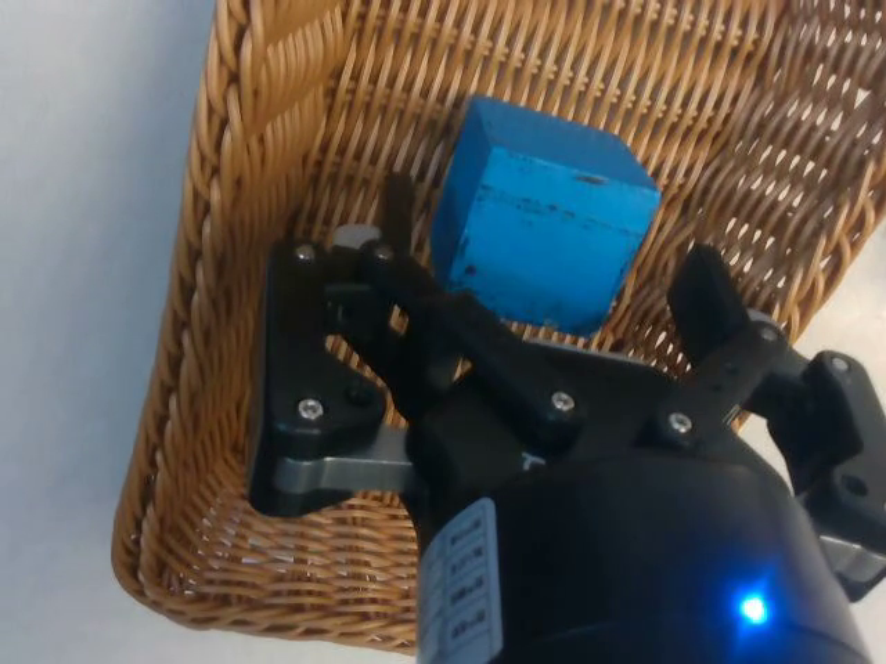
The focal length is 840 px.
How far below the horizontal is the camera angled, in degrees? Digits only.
59
